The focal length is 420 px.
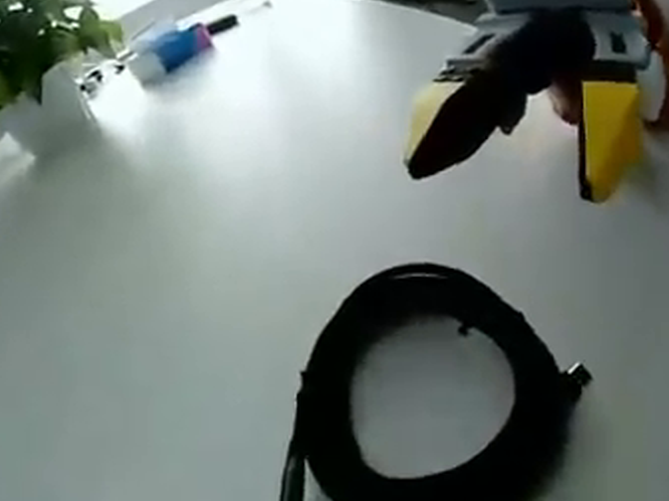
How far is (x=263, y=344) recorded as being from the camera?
0.621 ft

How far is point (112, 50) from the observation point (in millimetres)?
638

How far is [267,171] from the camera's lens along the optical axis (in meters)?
0.30

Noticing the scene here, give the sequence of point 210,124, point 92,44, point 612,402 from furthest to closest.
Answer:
point 92,44
point 210,124
point 612,402

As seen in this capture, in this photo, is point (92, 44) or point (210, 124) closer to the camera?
point (210, 124)

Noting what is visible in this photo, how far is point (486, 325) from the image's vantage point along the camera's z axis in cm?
15.4

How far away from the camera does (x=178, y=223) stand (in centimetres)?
28.4

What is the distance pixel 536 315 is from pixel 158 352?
186 millimetres

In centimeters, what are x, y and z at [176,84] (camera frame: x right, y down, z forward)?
(-21.9, -26.2, 56.9)

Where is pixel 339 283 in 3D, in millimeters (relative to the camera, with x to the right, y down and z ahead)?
(2, 16, 206)

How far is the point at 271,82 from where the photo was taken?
44.3 centimetres

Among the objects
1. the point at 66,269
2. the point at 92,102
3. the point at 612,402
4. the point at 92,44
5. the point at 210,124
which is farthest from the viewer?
the point at 92,102

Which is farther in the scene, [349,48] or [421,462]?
[349,48]

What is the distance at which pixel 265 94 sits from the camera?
419 mm

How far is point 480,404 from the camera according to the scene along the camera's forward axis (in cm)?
14.7

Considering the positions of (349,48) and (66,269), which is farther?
(349,48)

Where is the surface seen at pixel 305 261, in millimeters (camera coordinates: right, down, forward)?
(-15, 6, 223)

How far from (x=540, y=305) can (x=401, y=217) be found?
0.09 metres

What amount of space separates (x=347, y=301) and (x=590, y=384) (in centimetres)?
10.9

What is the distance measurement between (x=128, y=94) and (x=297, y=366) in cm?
67.3

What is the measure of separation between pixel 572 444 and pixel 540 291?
2.81 inches

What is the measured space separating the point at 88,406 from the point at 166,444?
6.3cm

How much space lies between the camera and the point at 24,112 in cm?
49.0
